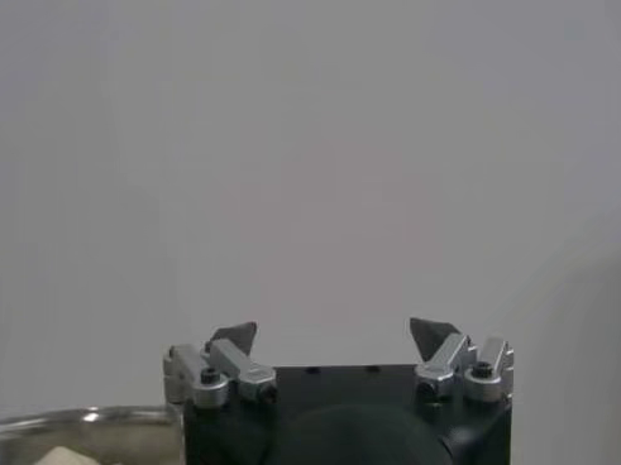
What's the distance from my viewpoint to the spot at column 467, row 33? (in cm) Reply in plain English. The distance between the lens and the spot at column 467, row 33 is 73.2 cm.
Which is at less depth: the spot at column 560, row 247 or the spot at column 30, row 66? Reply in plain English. Out of the spot at column 560, row 247 and the spot at column 30, row 66, closest to the camera is the spot at column 560, row 247.
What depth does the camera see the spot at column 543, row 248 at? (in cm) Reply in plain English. From the viewpoint of this photo, the spot at column 543, row 248 is 65.7 cm away.
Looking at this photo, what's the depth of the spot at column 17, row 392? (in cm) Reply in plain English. The spot at column 17, row 392 has a depth from the camera of 67.3 cm.
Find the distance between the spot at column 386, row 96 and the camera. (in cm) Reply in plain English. From where the picture was taken, the spot at column 386, row 96 is about 72.0 cm away.
